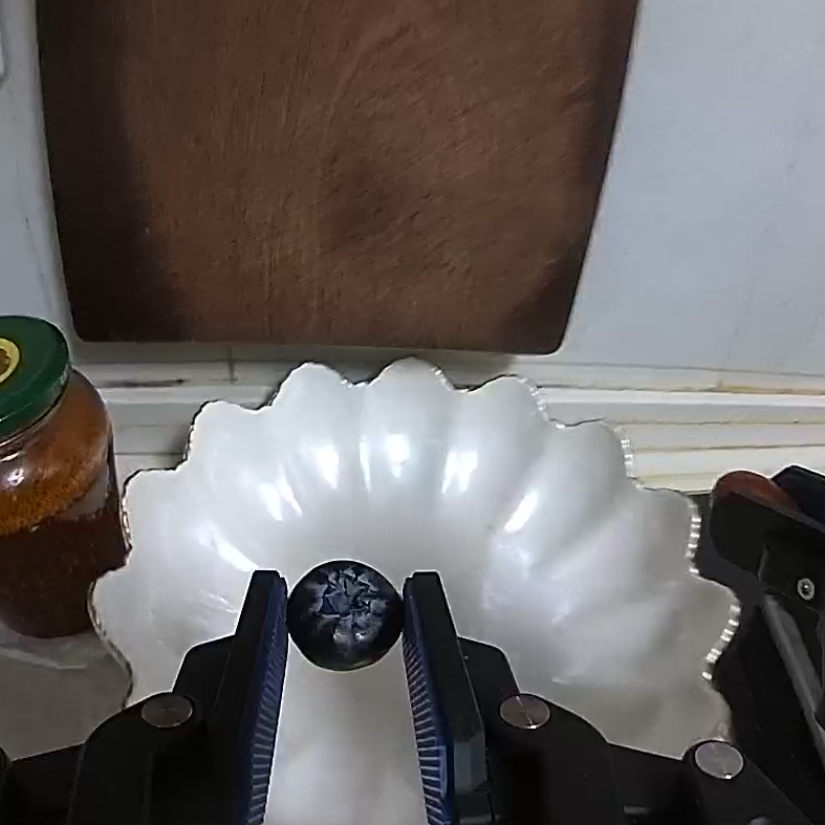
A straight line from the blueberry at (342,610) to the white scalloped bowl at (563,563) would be 0.254 m long.
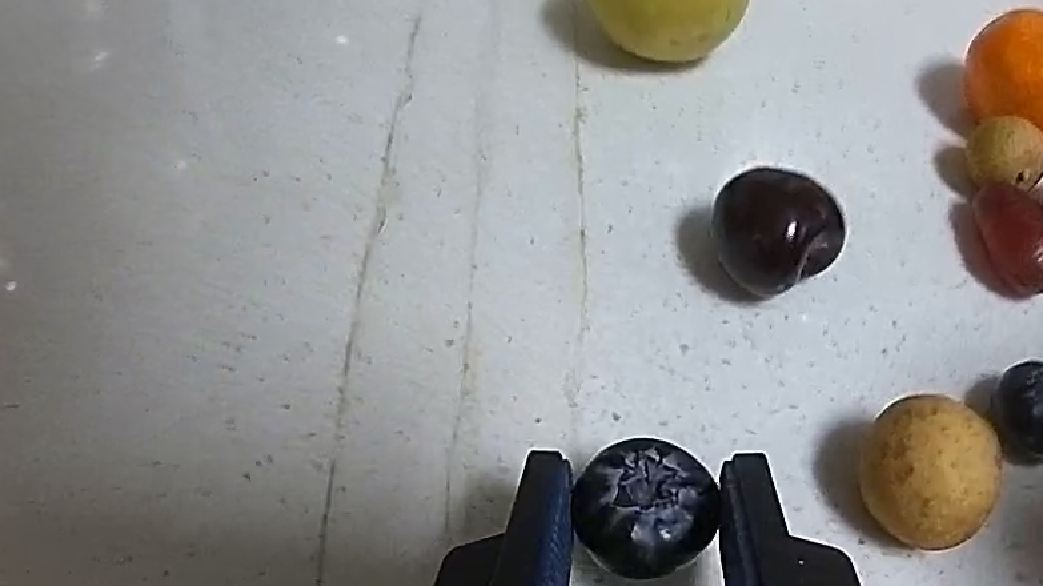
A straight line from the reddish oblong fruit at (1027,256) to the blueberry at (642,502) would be 0.113 m long.
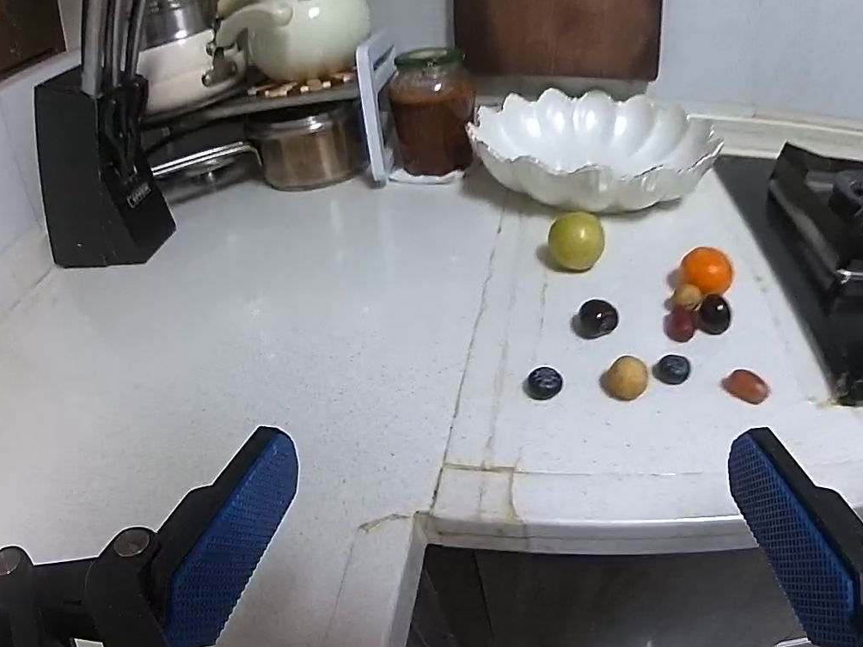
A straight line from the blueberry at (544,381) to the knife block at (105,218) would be 0.499 m long.
